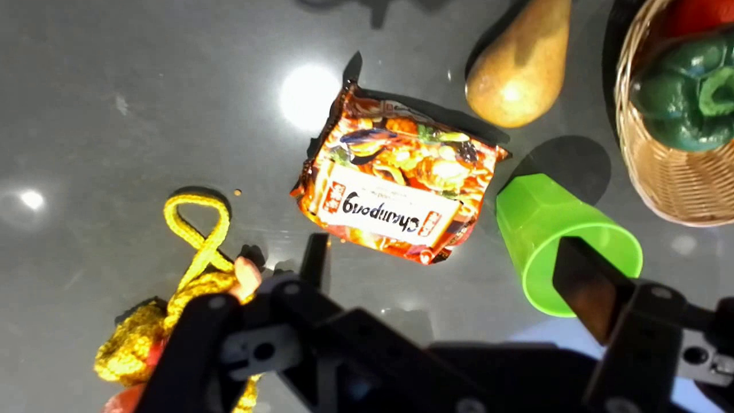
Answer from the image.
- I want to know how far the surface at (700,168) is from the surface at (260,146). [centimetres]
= 38.3
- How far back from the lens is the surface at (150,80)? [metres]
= 0.353
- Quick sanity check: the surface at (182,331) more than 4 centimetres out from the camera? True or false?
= True.
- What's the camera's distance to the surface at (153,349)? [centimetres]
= 42.5
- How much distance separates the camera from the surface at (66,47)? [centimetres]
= 34.0
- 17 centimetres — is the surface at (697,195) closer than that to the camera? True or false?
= False.
